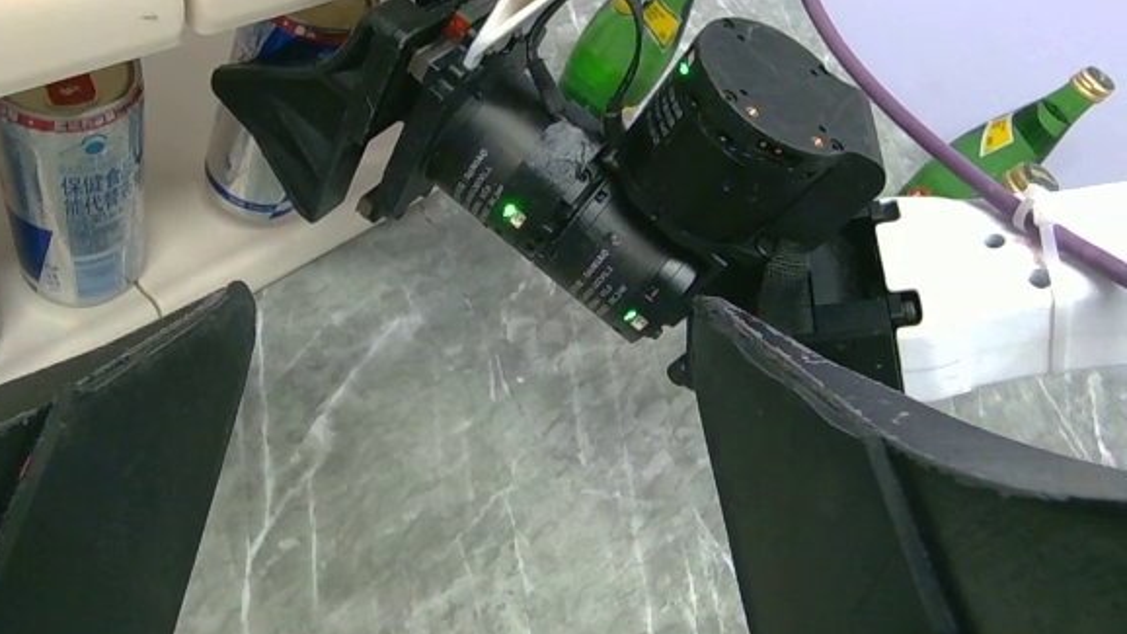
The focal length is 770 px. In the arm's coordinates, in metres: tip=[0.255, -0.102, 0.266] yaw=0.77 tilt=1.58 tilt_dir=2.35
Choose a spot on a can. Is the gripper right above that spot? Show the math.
Can: pixel (67, 137)
Going straight down, the gripper lands at: (272, 605)
Error right in the image ≈ -0.113 m
Error up in the image ≈ 0.102 m
Image right, in the arm's axes = (cos(yaw), sin(yaw)) = (cos(0.77), sin(0.77)) = (0.718, 0.696)
Image up, in the arm's axes = (-sin(yaw), cos(yaw)) = (-0.696, 0.718)
Move = error right × image right + error up × image up = -0.113 × (0.718, 0.696) + 0.102 × (-0.696, 0.718) = (-0.152, -0.005) m
Goal = tip + move = (0.255, -0.102) + (-0.152, -0.005) = (0.103, -0.107) m
Length of the move = √((-0.152)² + (-0.005)²) = 0.152 m
Lined up (within 0.02 m)? 0.152 ≥ 0.02, so no
